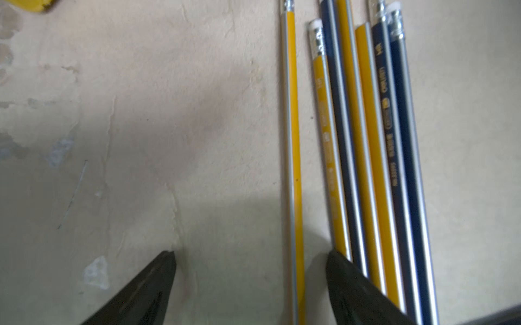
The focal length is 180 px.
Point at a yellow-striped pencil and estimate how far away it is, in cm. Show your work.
Location: (323, 86)
Edge pixels: (314, 19), (343, 254)
Span in pixels = √((343 - 314)² + (254 - 19)²) = 237 px
Actual span ≈ 11.3 cm
Distance from the camera = focal length · actual span / span in pixels = 180 · 11.3 / 237 = 8.6 cm
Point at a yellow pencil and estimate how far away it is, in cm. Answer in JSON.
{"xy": [288, 14], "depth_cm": 9.6}
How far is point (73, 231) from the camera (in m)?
0.098
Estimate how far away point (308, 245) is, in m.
0.091
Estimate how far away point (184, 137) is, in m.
0.098
